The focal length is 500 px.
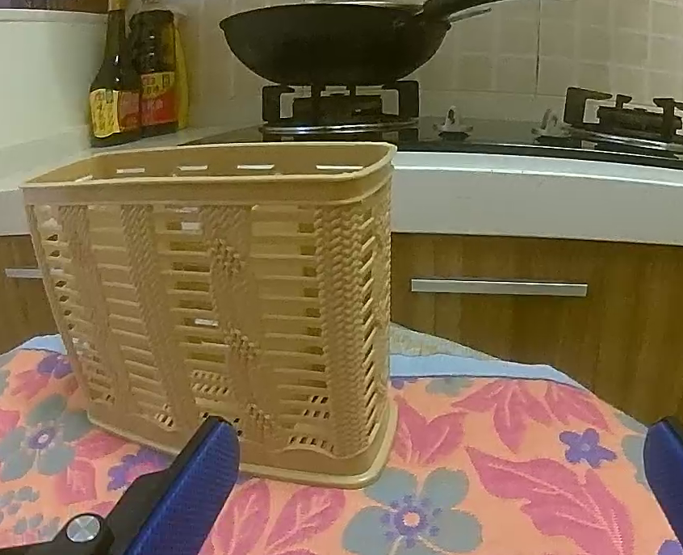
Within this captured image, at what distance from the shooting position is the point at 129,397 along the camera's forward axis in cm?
24.2

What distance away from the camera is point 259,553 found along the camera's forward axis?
18.7 centimetres

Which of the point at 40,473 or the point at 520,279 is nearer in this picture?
the point at 40,473

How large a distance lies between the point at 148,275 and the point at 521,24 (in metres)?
0.86

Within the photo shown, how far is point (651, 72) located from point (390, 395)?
0.87 metres

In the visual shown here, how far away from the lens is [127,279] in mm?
205

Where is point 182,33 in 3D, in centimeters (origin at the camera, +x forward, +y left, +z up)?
(93.6, 36.4, 51.2)

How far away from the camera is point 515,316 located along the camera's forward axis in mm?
391

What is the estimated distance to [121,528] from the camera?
0.07m

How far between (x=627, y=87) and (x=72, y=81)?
1.03 metres

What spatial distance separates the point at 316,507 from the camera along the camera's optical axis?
0.689 ft

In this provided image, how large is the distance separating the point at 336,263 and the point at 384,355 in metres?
0.07

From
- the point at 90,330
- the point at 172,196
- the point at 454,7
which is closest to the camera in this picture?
the point at 172,196

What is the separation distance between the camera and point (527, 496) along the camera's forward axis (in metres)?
0.20

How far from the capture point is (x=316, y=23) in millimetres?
508

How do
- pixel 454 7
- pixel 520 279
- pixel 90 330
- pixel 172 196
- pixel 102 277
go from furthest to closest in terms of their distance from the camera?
pixel 454 7 → pixel 520 279 → pixel 90 330 → pixel 102 277 → pixel 172 196

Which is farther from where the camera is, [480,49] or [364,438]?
[480,49]

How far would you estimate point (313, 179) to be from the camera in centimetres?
16.5

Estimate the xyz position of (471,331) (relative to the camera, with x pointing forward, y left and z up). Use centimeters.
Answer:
(40.4, -10.9, -4.5)

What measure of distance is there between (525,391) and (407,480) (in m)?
0.10

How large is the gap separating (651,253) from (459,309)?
167 mm

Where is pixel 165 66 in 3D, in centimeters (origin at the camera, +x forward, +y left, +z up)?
(85.3, 35.4, 39.6)

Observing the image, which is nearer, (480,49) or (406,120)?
(406,120)
